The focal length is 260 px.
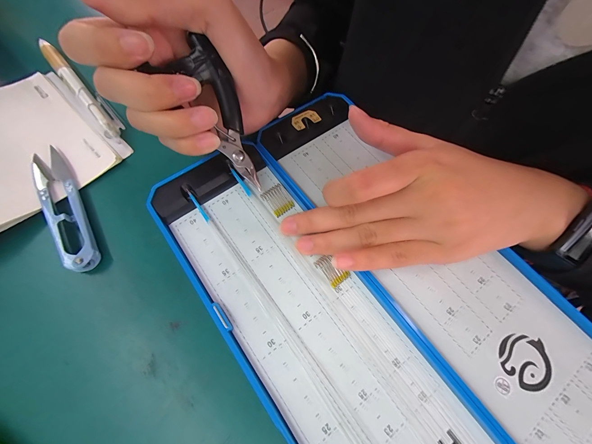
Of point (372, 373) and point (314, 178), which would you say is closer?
point (372, 373)

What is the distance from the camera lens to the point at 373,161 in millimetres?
198

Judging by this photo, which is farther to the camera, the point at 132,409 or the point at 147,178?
the point at 147,178

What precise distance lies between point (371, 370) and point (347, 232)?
0.259 ft

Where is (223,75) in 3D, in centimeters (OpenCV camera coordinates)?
(-4.3, -8.6, 15.2)

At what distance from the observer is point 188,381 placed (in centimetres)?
14.2

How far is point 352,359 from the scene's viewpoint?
0.484ft

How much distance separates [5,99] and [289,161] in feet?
0.798

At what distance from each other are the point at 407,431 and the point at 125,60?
0.236 m

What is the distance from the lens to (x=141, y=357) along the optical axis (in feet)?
0.488

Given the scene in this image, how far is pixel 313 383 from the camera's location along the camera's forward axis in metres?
0.143

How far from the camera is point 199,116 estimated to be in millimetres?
138

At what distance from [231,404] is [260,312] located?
0.159ft

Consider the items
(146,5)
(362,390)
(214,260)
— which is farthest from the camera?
(214,260)

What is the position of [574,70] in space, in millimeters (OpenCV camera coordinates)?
(145, -79, 134)

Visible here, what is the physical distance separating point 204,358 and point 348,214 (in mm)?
116

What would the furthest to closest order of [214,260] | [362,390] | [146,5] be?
[214,260]
[362,390]
[146,5]

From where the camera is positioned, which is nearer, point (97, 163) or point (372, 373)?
point (372, 373)

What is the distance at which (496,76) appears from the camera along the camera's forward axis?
6.07 inches

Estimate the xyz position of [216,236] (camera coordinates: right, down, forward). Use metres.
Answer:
(-0.054, 0.010, 0.174)

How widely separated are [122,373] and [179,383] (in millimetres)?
34

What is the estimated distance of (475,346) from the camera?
0.151 meters

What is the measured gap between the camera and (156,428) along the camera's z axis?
0.134 meters
